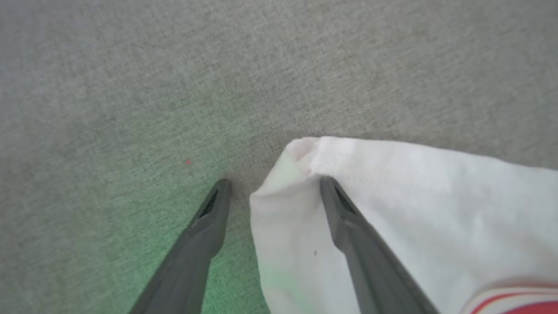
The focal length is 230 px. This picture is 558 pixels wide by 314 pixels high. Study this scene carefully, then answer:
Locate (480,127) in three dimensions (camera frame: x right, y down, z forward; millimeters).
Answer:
(110, -16, 121)

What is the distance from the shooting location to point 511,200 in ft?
0.361

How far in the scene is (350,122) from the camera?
0.383ft

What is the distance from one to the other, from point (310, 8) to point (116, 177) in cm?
13.2

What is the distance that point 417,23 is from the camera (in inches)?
4.73

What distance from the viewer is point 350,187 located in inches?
4.07

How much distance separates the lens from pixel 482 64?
122 mm

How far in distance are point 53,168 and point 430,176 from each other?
18.5 cm

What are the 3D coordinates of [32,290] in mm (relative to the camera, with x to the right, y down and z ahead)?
(-128, 70, 111)

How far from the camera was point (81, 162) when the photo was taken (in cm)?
11.0

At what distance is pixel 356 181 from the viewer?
10.4 cm

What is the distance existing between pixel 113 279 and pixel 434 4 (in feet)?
0.742

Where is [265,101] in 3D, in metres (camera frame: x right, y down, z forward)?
(-0.007, -0.028, 0.114)

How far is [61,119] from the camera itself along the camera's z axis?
0.359 feet

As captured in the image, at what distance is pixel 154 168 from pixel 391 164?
0.114 meters

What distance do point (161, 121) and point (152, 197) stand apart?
3.7 centimetres

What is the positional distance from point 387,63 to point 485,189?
3.16 inches

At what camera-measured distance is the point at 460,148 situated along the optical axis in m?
0.120
